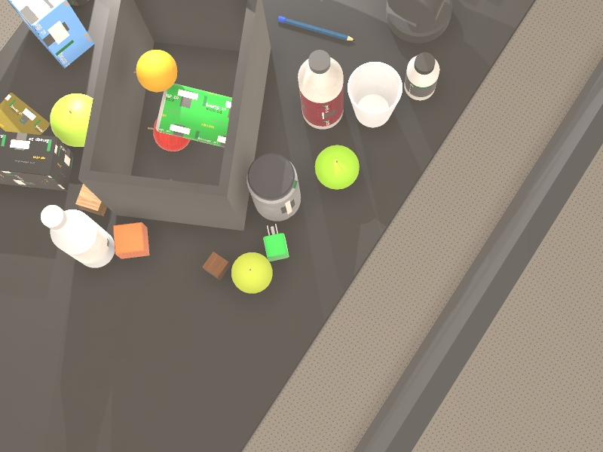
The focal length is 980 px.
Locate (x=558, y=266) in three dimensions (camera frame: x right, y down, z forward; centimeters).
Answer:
(62.1, 9.7, 236.4)

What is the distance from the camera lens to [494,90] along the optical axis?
8.080ft

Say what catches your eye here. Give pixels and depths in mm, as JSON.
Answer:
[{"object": "can", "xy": [194, 114], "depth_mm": 1407}, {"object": "bottle", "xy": [421, 76], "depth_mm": 1451}]

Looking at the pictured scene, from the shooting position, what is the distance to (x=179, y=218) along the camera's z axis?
57.78 inches

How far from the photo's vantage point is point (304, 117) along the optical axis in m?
1.526

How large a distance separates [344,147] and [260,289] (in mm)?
248

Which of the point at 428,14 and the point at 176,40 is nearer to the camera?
the point at 428,14

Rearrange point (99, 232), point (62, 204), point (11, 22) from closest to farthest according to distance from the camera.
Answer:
point (99, 232), point (62, 204), point (11, 22)

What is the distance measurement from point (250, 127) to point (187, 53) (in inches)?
8.31

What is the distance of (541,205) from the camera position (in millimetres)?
932

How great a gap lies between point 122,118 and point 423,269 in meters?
1.128

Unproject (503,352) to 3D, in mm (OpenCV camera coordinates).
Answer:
(481, 300, 2327)

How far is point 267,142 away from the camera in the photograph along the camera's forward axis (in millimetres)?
1526

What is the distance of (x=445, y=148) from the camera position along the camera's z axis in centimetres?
243.7

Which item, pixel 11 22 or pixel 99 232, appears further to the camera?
pixel 11 22

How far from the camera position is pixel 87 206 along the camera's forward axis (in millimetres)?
1480

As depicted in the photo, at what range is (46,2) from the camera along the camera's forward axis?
55.56 inches

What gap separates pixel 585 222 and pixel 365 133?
1.052 m
